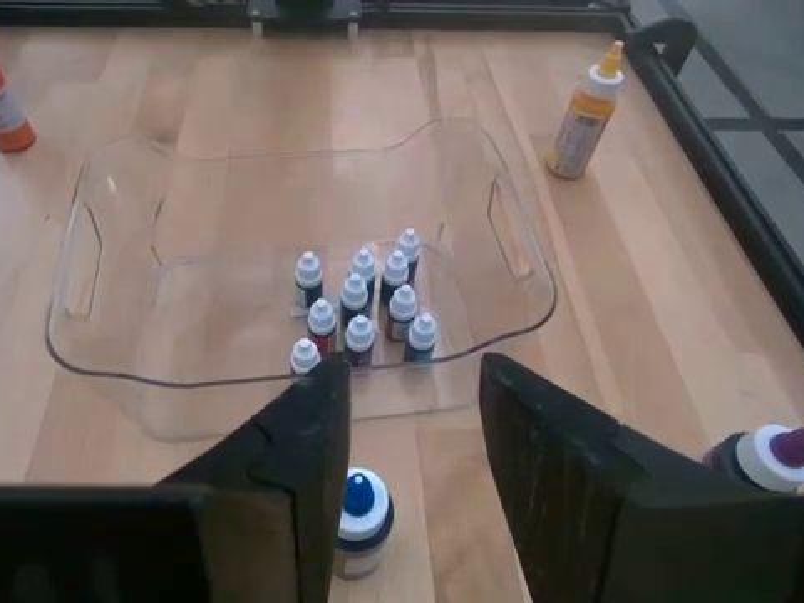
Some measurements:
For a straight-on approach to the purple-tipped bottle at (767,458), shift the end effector 0.18 meters right and 0.10 meters down.
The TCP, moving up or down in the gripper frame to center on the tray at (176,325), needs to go 0.09 meters down.
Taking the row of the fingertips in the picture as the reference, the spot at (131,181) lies above it.
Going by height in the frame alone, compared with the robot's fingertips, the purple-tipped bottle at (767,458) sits lower.
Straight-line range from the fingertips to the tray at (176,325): 0.31 meters.
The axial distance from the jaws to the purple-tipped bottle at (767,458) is 0.12 meters.
